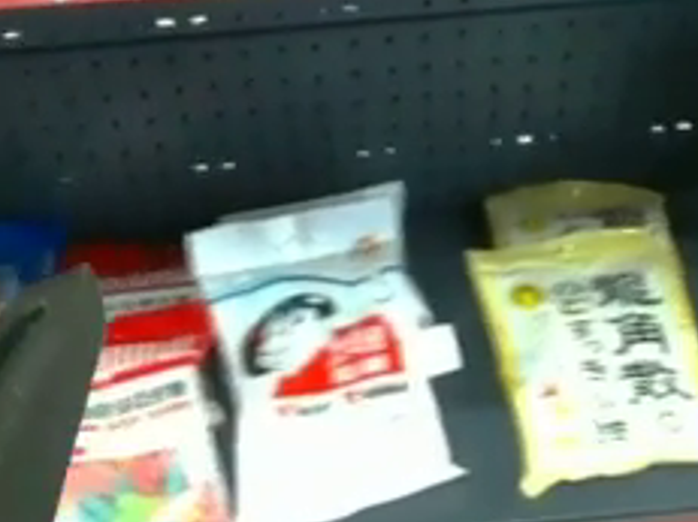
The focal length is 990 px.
Query: i need the depth for the white packet located at <315, 366>
(Unit: centimetres) Answer in JSON.
Result: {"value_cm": 62.8}
Query: Work out which of the surface at <113, 445> and the surface at <143, 279> is closer to the camera. Answer in JSON.
Result: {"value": "surface at <113, 445>"}
Query: Tell which is farther away: the surface at <203, 67> or the surface at <285, 448>. Answer in JSON.
Result: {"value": "surface at <203, 67>"}
Query: Say which is more distant from the camera: the yellow packet located at <605, 351> or the surface at <291, 161>. Answer in JSON.
Result: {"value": "surface at <291, 161>"}
Query: Guess how far the surface at <515, 82> is from the lens. (Unit: centimetres) Answer in JSON.
Result: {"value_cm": 71.6}
